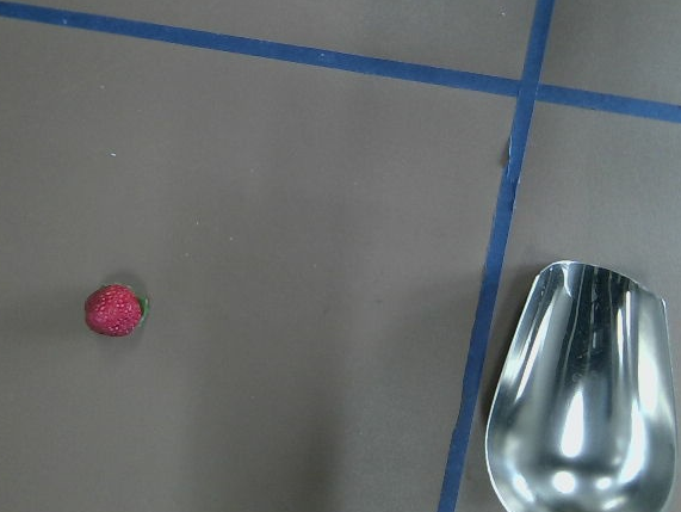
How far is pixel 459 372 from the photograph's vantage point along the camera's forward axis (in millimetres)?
331

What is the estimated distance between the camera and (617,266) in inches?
12.75

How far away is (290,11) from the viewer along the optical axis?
32.9 centimetres

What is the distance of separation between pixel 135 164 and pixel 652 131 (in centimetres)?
30.8

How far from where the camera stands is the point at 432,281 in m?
0.330

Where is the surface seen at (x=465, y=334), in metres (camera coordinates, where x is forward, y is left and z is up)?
(0.330, -0.074, -0.047)

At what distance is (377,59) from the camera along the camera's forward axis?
32.7 centimetres

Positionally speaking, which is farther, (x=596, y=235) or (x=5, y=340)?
(x=5, y=340)

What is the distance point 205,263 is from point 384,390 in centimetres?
13.3

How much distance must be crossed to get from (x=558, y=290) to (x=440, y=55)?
153 mm

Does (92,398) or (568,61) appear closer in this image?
(568,61)

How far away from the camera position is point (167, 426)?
34.1cm

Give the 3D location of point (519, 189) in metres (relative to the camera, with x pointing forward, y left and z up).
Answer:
(0.325, -0.105, 0.039)

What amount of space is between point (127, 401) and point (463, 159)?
0.831ft

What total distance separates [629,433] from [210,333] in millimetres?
243

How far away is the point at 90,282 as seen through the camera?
0.341 metres

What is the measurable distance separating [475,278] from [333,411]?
116mm

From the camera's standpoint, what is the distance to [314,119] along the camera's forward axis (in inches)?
13.02

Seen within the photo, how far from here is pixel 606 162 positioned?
1.057 ft

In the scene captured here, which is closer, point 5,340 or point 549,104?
point 549,104

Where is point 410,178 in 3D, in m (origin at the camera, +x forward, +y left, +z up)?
(0.329, -0.042, 0.046)
